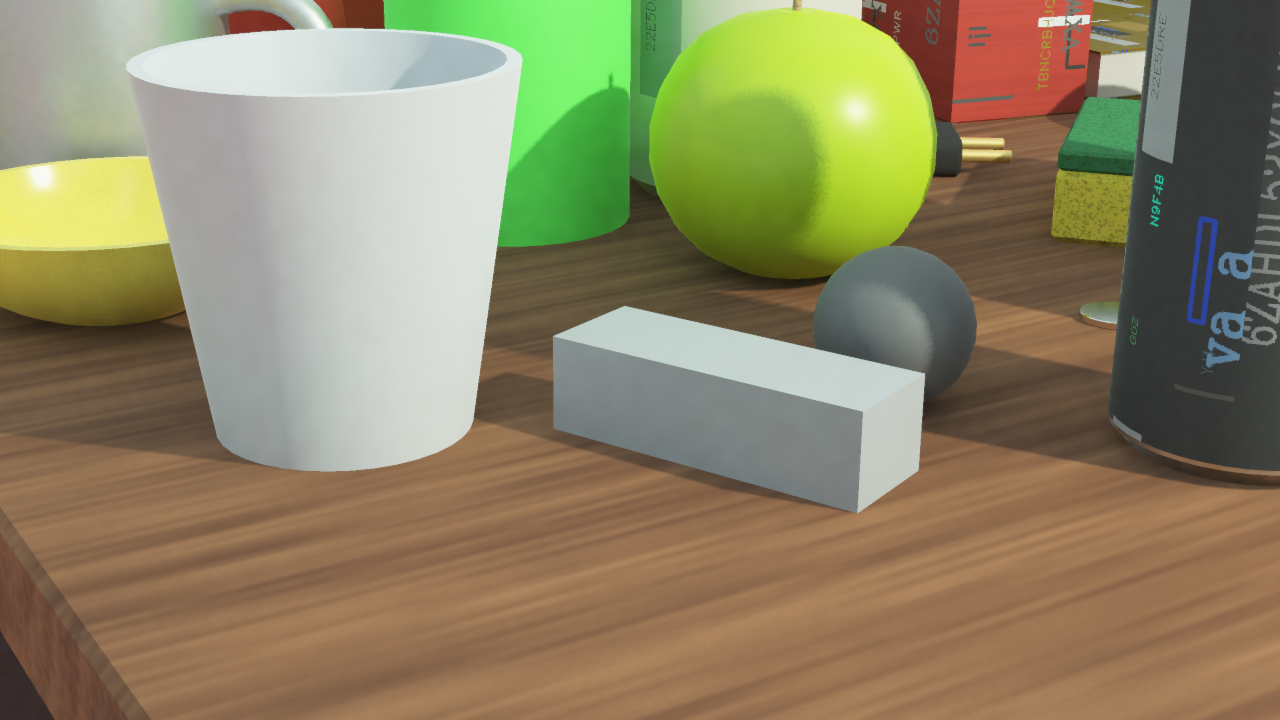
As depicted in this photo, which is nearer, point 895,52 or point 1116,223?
point 895,52

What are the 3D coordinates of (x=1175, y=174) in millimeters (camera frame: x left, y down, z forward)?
(-103, -36, 337)

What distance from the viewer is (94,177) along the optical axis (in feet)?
1.595

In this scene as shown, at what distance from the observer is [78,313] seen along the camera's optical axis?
42.0 centimetres

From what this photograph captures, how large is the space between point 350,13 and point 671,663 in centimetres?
36.4

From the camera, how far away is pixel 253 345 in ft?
1.118

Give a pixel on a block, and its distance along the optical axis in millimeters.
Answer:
(740,405), 344 millimeters

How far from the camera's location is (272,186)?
1.058ft

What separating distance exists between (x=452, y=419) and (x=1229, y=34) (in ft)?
0.552

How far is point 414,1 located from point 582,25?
0.156 feet

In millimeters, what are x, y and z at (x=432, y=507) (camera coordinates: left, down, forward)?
(40, 28, 335)

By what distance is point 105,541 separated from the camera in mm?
320

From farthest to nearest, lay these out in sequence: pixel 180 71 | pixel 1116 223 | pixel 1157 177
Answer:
pixel 1116 223 > pixel 180 71 > pixel 1157 177

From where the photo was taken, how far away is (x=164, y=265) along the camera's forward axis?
0.412 meters

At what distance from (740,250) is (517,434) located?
0.360 ft

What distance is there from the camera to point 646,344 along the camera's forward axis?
0.363m

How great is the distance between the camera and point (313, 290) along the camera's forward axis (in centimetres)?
33.2

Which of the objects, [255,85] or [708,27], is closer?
[255,85]
